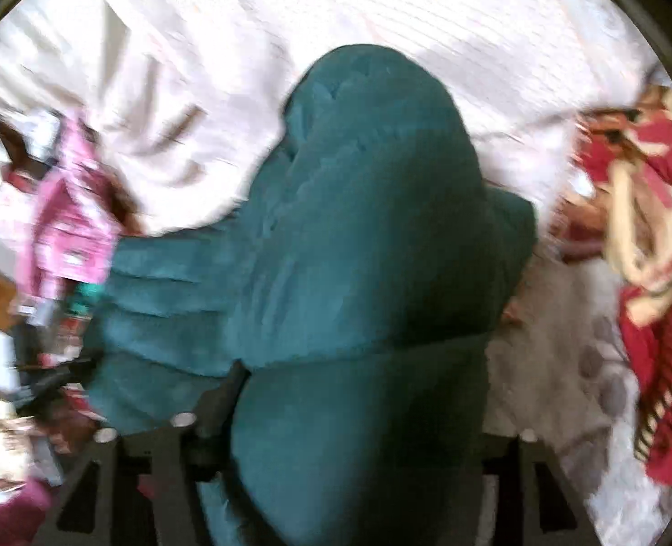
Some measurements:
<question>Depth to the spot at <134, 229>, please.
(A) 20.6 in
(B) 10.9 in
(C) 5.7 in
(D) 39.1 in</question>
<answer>A</answer>
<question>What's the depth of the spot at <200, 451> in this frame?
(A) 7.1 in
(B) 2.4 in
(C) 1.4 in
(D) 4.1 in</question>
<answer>B</answer>
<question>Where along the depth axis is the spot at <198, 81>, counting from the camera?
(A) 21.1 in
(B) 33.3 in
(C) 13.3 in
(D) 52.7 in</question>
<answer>C</answer>
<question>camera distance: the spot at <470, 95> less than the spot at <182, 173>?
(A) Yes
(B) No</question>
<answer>A</answer>
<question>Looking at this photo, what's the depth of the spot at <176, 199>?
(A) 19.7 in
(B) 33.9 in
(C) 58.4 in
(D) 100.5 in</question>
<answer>A</answer>
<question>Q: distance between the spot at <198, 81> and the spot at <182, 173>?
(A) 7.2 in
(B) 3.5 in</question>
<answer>A</answer>
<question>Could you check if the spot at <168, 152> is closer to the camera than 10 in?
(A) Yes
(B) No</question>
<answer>B</answer>
